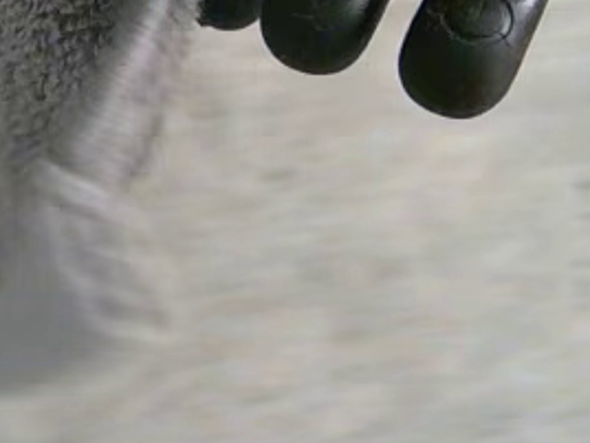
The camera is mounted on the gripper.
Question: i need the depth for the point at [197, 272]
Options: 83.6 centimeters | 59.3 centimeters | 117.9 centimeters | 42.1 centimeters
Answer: 59.3 centimeters

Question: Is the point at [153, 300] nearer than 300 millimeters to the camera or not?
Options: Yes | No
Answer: No

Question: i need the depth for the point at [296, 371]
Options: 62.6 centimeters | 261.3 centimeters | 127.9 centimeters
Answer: 62.6 centimeters

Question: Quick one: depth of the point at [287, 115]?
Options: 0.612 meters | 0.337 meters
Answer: 0.612 meters

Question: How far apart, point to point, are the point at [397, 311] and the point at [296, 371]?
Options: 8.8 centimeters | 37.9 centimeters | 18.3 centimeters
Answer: 8.8 centimeters

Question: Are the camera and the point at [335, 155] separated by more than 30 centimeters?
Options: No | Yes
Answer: Yes

